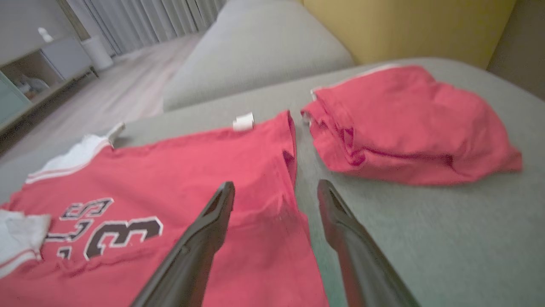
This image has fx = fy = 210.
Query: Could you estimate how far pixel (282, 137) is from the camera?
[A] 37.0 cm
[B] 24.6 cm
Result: [B]
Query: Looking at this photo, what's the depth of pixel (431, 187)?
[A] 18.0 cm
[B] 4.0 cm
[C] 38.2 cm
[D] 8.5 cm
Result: [A]
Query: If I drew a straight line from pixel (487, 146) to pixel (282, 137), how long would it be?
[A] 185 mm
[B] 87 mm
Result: [A]
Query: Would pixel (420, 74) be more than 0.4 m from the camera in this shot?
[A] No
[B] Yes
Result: [A]
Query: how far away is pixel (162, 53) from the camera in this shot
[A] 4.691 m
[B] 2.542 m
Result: [B]
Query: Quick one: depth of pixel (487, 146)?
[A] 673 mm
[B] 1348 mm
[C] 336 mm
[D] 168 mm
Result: [D]
